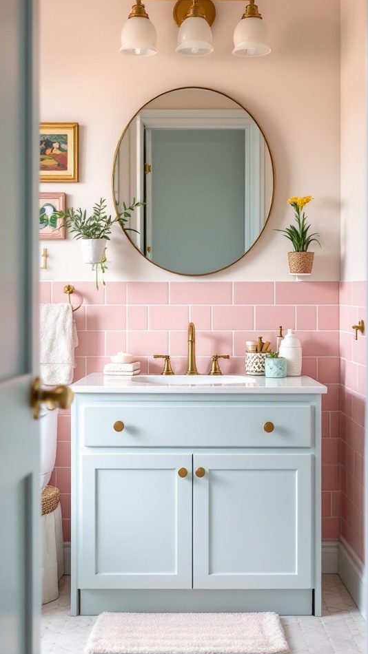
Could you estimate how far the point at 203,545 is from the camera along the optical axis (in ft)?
8.71

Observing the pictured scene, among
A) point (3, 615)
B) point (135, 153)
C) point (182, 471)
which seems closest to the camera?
point (3, 615)

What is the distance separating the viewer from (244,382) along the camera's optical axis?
114 inches

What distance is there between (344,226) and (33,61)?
205cm

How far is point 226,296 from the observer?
316 centimetres

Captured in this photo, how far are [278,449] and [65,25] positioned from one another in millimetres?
2047

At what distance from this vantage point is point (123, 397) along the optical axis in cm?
267

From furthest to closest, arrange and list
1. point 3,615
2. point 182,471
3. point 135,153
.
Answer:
point 135,153 → point 182,471 → point 3,615

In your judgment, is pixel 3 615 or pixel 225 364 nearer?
pixel 3 615

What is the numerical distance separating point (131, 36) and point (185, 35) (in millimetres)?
221

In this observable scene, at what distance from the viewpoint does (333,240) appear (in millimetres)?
3149

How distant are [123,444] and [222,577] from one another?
0.62 meters

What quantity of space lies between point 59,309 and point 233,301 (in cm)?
77

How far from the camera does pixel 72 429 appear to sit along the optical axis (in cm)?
270

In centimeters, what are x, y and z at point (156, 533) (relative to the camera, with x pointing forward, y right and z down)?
(266, -10, 77)

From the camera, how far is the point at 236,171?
311 cm

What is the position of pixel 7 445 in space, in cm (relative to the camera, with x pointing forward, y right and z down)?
(118, -29, 20)

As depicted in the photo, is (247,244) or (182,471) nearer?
(182,471)

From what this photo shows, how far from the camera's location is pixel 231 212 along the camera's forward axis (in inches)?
123

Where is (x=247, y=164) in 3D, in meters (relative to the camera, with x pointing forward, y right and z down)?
(3.11, 0.28, -0.72)

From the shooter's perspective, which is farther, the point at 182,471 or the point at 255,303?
the point at 255,303

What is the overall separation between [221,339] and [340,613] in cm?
121

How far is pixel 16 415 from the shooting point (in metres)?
1.22
